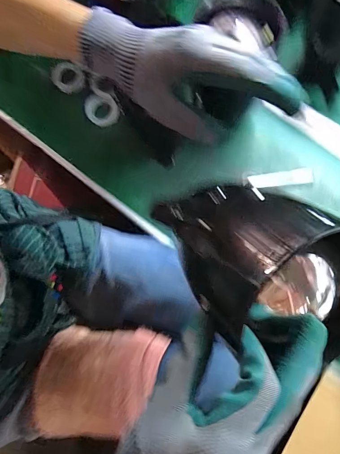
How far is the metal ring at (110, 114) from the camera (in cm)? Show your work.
Edge pixels: (84, 110), (120, 110)
Real size ≈ 6.9 cm
Size in pixels = 120 − 84 = 36 px
Focal length ≈ 330 px
Distance from the camera = focal length × real size ÷ size in pixels = 330 × 6.9 ÷ 36 = 63.2 cm
